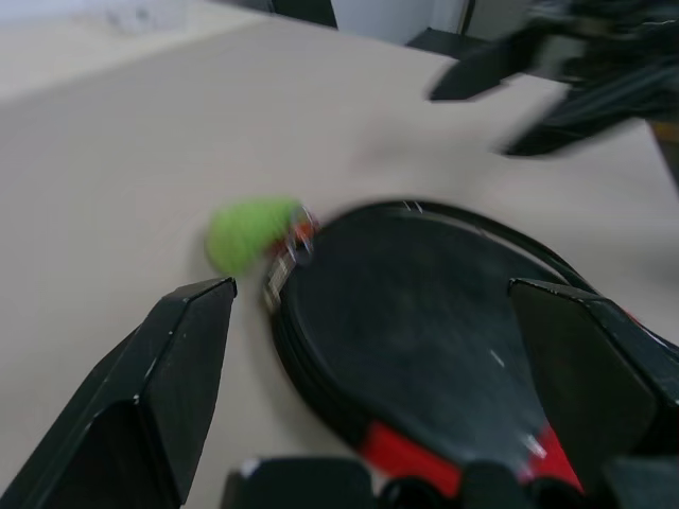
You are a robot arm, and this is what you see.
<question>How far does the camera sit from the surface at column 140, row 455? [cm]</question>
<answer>6.3 cm</answer>
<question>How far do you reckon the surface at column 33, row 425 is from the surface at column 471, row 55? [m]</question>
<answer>0.272 m</answer>
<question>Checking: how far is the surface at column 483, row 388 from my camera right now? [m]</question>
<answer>0.179 m</answer>
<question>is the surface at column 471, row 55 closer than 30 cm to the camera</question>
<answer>yes</answer>
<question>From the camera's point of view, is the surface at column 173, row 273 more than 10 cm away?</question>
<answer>yes</answer>
